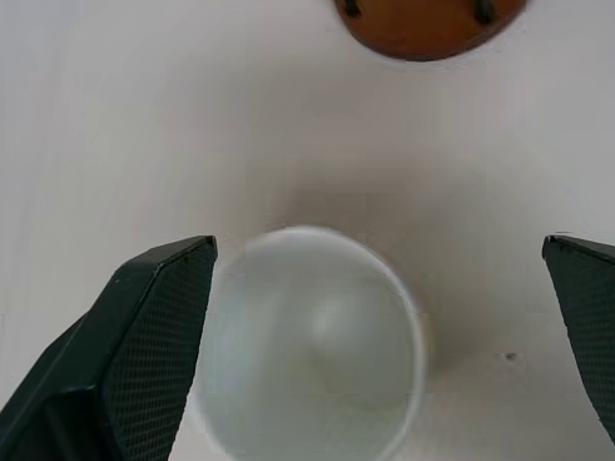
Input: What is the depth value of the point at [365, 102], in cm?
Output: The distance between the lens and the point at [365, 102] is 24.0 centimetres.
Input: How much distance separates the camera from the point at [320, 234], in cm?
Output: The point at [320, 234] has a depth from the camera of 16.0 centimetres.
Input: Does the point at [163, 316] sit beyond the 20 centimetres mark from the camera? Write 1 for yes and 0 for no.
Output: 0
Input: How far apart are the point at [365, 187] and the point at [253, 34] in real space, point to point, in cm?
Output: The point at [253, 34] lies at a distance from the point at [365, 187] of about 10.9 centimetres.
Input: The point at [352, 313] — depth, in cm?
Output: The distance from the camera to the point at [352, 313] is 21.4 centimetres.
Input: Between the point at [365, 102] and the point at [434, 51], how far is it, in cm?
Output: The distance of the point at [434, 51] from the point at [365, 102] is about 4.0 centimetres.
